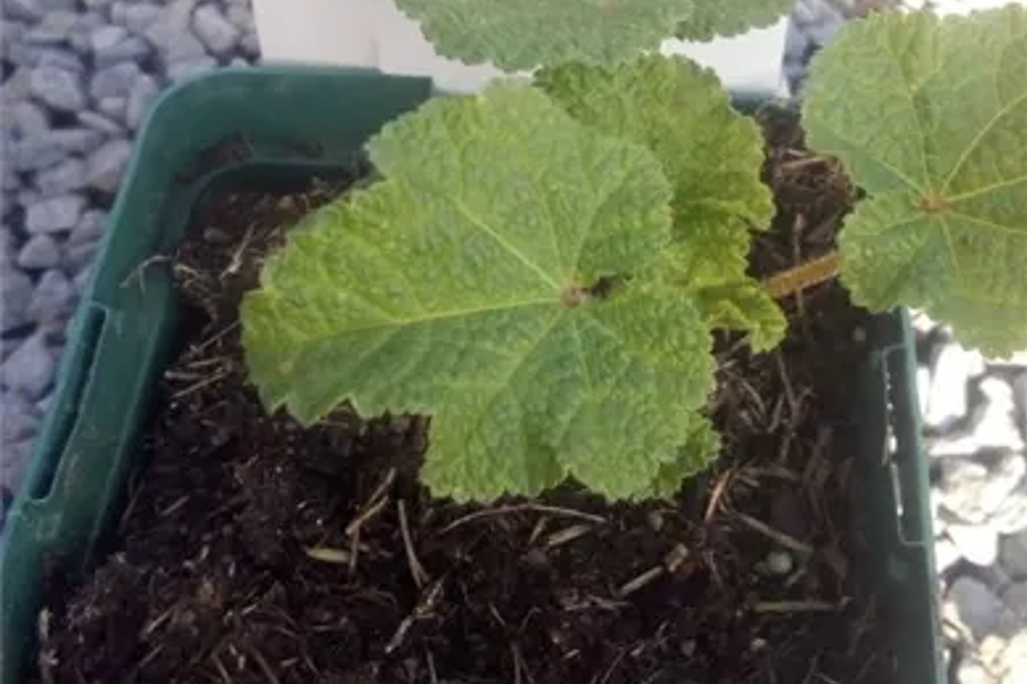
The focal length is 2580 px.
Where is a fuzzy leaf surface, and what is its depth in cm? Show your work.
Pixel: (492, 302)
Opposite edges: (286, 249), (708, 360)
Size in the image = √((708 - 286)² + (360 - 249)²) = 436 px
Real size ≈ 4.9 cm
Depth = focal length · real size / size in the image = 2580 · 4.9 / 436 = 29.0 cm
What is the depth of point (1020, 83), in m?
0.309
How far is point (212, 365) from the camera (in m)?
0.341
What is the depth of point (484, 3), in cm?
31.2
